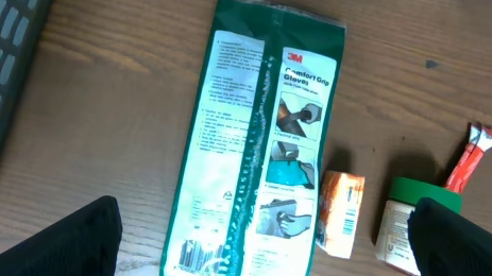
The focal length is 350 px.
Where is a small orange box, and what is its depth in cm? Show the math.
Position in the image: (341, 185)
Edges: (330, 254), (345, 173)
Apparent size = sqrt((345 - 330)**2 + (254 - 173)**2) = 82 px
True size ~ 7.5 cm
Distance = focal length * true size / apparent size = 350 * 7.5 / 82 = 32.0 cm
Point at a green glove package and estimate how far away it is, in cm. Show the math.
Position in the image: (240, 236)
Edges: (188, 138), (320, 163)
Apparent size = sqrt((320 - 188)**2 + (163 - 138)**2) = 134 px
True size ~ 13.0 cm
Distance = focal length * true size / apparent size = 350 * 13.0 / 134 = 34.0 cm
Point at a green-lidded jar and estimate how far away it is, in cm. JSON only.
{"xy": [410, 190], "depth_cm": 34.7}
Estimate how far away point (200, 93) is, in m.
0.329
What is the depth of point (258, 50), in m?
0.337
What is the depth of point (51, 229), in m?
0.074
